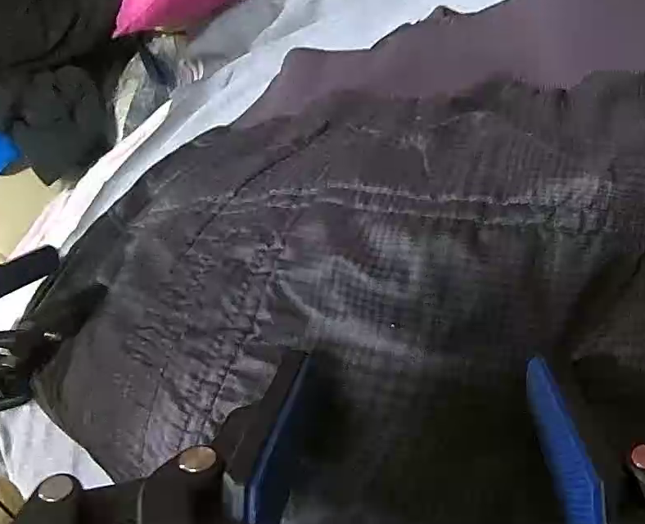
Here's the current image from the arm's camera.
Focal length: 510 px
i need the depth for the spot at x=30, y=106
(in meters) 0.660 m or so.
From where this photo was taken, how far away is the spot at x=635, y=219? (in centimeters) 11.0 cm from the camera.
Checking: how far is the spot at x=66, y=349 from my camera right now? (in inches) It's roughly 7.8 in from the lens.
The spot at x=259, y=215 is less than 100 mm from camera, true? Nope.
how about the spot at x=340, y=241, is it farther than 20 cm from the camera Nope.
